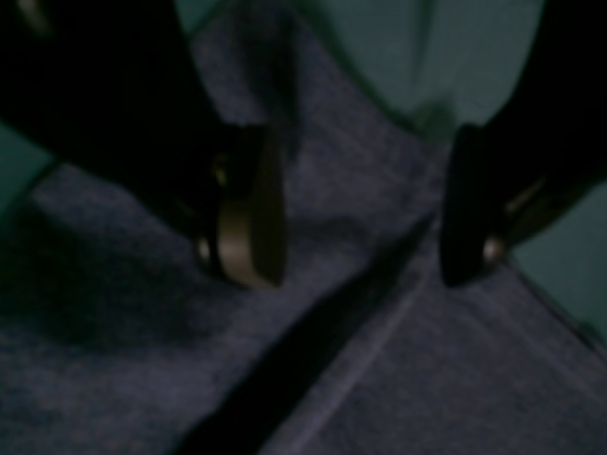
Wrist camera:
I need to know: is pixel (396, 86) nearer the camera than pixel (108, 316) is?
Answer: no
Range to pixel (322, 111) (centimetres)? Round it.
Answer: It's about 15 centimeters away.
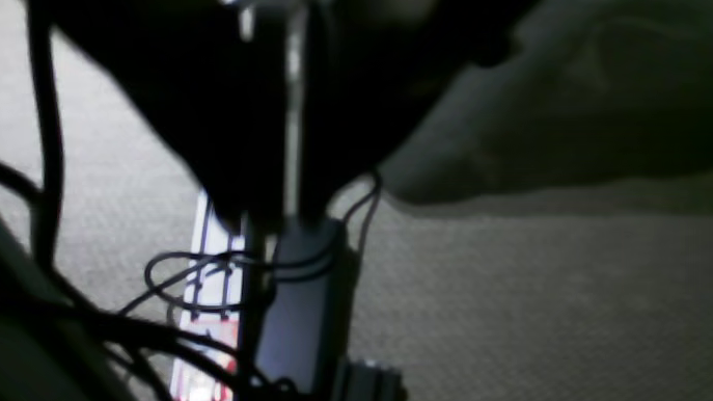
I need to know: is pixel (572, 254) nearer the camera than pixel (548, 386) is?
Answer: no
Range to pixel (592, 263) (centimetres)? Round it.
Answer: It's about 68 centimeters away.
